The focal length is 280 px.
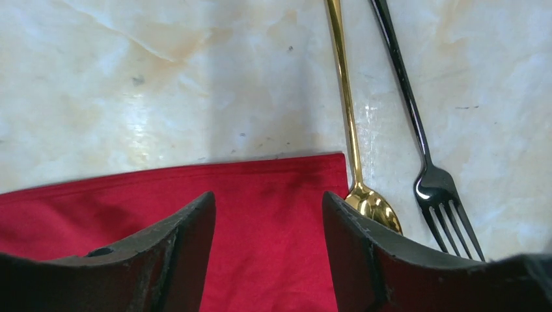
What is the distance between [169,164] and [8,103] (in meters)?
0.099

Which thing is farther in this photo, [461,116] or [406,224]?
[406,224]

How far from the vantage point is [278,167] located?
0.171 m

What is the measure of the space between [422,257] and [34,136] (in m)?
0.213

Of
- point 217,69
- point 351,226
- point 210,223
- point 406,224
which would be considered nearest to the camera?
point 351,226

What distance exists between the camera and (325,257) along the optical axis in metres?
0.189

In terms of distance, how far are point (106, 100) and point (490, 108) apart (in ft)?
0.716

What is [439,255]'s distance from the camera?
70 mm

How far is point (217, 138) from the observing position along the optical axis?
0.166m

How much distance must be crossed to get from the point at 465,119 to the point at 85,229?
248 millimetres

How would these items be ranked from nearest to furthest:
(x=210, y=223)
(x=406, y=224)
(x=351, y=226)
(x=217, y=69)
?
(x=351, y=226) → (x=210, y=223) → (x=217, y=69) → (x=406, y=224)

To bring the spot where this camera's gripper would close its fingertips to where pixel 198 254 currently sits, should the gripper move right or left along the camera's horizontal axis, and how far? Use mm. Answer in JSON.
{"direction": "left", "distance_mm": 27}

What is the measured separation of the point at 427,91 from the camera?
0.154 metres

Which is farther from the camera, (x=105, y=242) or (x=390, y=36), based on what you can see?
(x=105, y=242)

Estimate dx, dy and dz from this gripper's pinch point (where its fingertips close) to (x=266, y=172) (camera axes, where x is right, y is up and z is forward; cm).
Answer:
(-0.2, 1.2, 2.3)

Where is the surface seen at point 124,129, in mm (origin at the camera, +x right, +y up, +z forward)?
(-91, 17, 166)

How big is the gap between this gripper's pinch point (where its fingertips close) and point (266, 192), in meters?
0.027

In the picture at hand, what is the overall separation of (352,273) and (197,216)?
0.200ft

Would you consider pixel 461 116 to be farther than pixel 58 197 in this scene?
No

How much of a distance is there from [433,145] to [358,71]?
0.205ft

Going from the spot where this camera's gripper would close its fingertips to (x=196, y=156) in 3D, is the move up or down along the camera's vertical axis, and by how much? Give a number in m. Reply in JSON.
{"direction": "up", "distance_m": 0.021}

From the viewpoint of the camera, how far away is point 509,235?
18.0 centimetres

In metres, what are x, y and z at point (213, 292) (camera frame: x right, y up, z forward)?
(-0.045, -0.096, 0.200)

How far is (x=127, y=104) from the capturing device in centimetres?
16.2

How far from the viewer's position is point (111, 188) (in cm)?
17.8

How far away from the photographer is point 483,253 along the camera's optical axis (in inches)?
7.25

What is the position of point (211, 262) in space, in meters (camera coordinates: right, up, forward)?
(-0.044, -0.072, 0.193)
